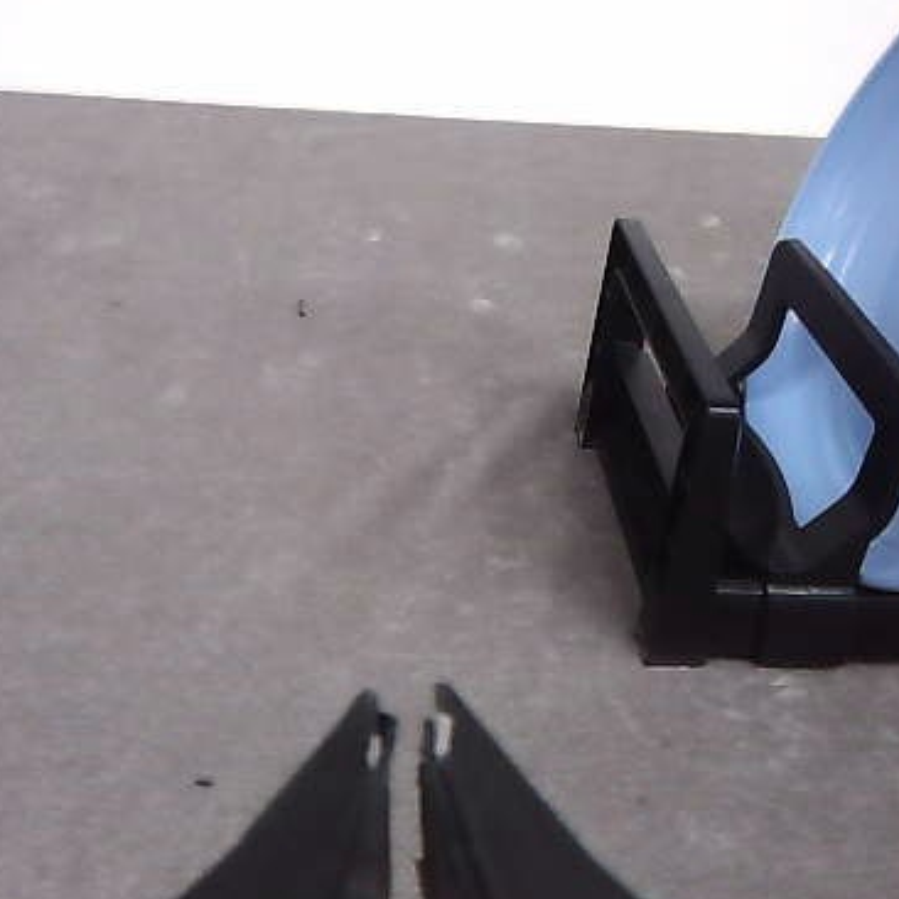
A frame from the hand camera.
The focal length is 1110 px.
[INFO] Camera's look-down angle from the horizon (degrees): 32
